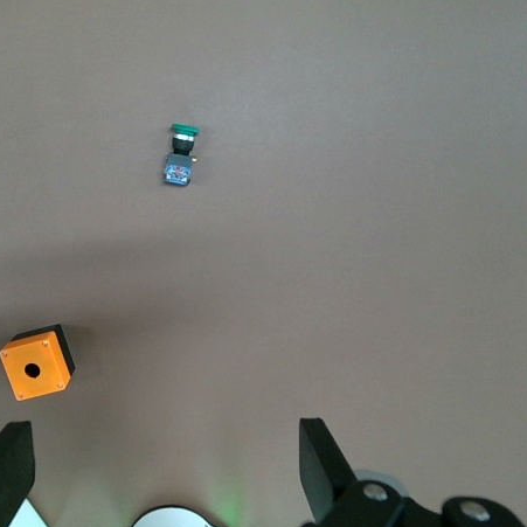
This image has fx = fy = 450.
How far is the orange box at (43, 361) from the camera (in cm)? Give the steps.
Real span ≈ 8.7 cm
Edges: (7, 373), (69, 353)
Apparent span = √((69 − 7)² + (373 − 353)²) = 65 px
Depth = focal length × real span / apparent span = 450 × 8.7 / 65 = 60.2 cm
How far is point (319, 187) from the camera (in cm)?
64.3
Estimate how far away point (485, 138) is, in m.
0.633
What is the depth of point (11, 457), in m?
0.132
